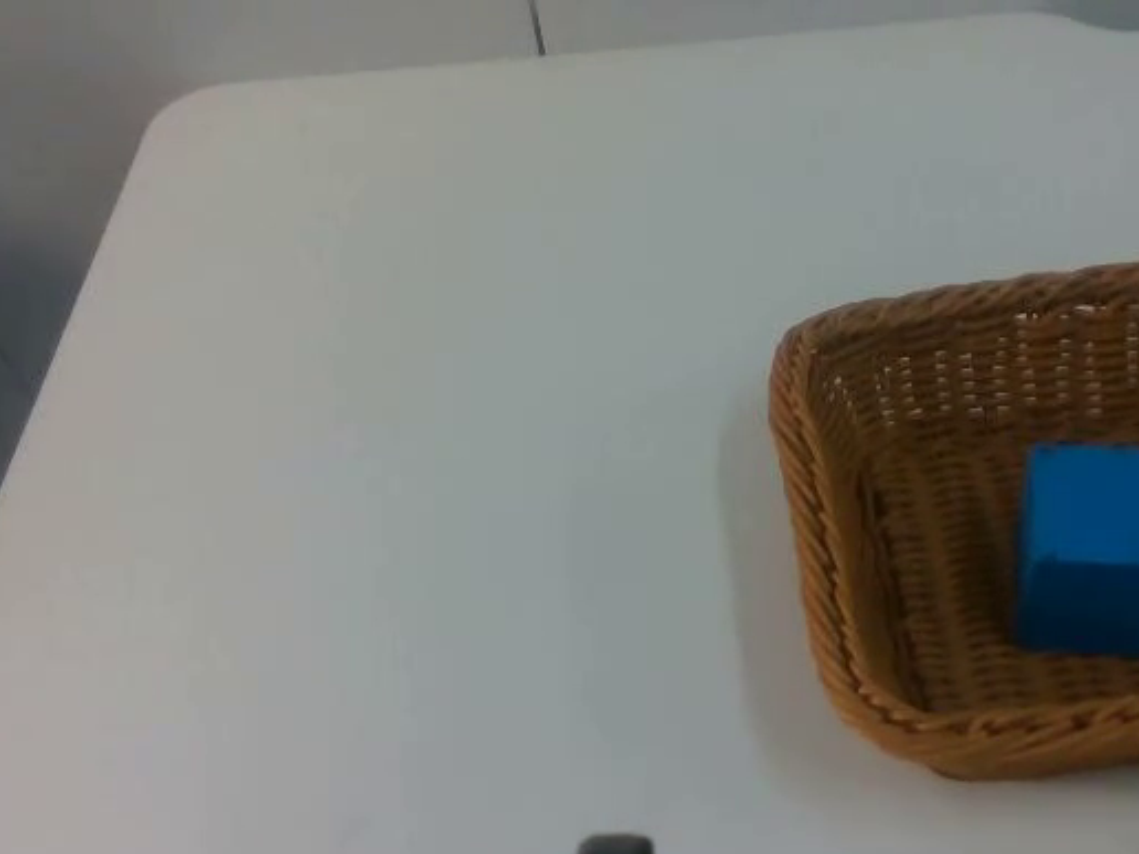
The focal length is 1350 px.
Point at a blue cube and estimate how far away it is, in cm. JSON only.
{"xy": [1109, 546], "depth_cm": 42.1}
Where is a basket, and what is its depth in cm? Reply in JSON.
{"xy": [806, 473], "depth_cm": 44.8}
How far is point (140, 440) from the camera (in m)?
0.575
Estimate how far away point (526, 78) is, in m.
0.729
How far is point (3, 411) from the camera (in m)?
0.930
